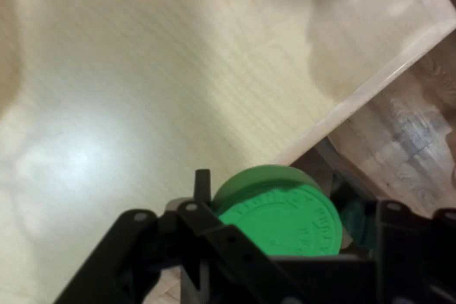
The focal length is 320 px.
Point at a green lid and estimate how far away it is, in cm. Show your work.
Position in the image: (270, 200)
Endpoints: (234, 176), (338, 252)
Apparent size = √((338 − 234)² + (252 − 176)²) = 129 px
Actual size ≈ 6.2 cm
Distance = focal length × actual size ÷ apparent size = 320 × 6.2 ÷ 129 = 15.4 cm
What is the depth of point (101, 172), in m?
0.345
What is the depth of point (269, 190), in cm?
14.2
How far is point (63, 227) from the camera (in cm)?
37.1
